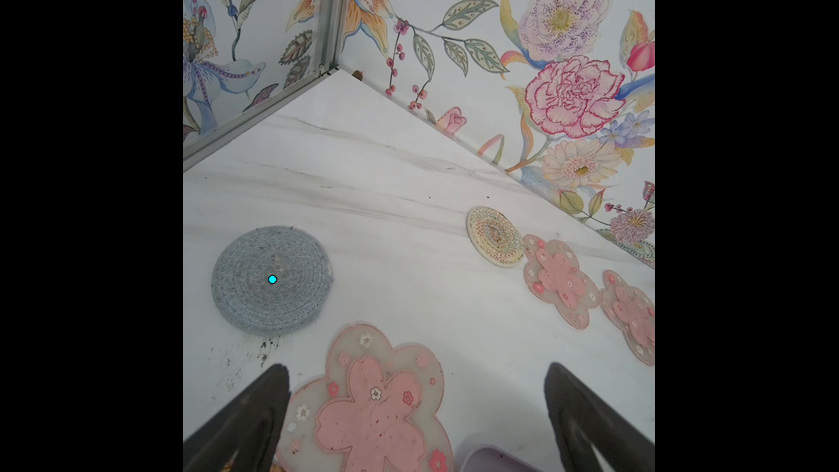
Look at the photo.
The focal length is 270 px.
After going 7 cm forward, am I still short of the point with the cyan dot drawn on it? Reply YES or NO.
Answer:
YES
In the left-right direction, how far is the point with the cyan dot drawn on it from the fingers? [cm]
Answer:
left 14.1
